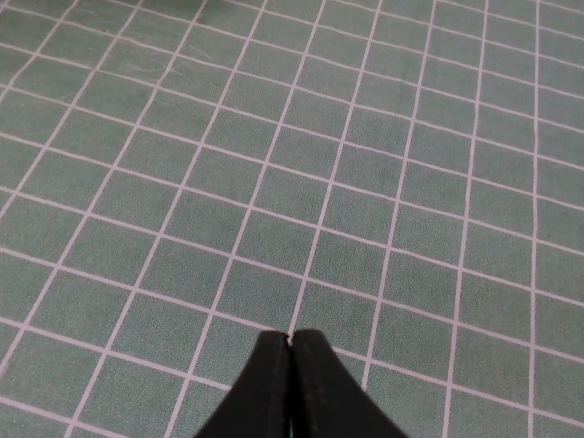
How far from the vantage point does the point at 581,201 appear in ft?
1.357

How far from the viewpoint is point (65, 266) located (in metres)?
0.326

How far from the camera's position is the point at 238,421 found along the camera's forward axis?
80mm

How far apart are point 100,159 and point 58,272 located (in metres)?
0.088

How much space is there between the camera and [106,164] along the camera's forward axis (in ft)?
1.216

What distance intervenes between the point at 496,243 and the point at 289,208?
0.143 m

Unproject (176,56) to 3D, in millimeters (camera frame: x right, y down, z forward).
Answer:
(-92, -128, 436)

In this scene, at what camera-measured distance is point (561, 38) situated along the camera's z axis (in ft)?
1.703

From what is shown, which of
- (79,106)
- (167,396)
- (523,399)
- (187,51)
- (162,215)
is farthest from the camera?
(187,51)

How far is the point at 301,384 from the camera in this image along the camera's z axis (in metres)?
0.095

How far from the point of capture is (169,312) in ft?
1.050

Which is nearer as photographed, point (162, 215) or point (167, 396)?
point (167, 396)

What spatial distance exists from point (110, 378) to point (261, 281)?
0.336ft

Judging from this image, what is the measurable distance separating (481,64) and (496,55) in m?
0.022

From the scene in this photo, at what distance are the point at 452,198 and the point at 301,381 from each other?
1.070 ft

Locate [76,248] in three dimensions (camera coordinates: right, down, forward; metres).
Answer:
(-0.132, 0.018, 0.334)

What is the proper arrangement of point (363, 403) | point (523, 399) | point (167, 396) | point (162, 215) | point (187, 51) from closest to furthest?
point (363, 403) < point (167, 396) < point (523, 399) < point (162, 215) < point (187, 51)

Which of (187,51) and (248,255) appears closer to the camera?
(248,255)

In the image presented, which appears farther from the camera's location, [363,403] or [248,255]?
[248,255]

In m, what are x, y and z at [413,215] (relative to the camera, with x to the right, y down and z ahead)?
(0.084, -0.002, 0.385)

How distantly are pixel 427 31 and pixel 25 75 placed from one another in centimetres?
33.5

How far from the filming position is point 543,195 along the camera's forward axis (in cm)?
41.2

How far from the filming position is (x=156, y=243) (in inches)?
13.55
